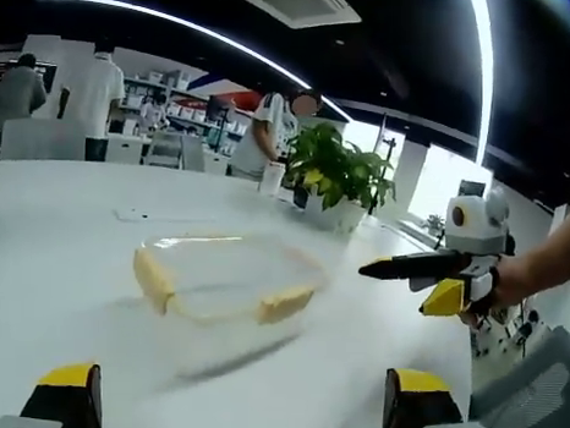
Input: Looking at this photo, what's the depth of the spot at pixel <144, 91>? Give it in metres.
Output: 4.284 metres or so.
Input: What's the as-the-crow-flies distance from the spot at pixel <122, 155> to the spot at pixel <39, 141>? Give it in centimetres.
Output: Looks like 205.3 centimetres.
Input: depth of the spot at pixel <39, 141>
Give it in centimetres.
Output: About 76.1 centimetres from the camera.
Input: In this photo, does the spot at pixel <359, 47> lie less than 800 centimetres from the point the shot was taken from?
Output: yes
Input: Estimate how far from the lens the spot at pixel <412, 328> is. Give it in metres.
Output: It's roughly 0.372 metres from the lens.
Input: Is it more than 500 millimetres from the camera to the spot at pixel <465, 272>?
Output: no
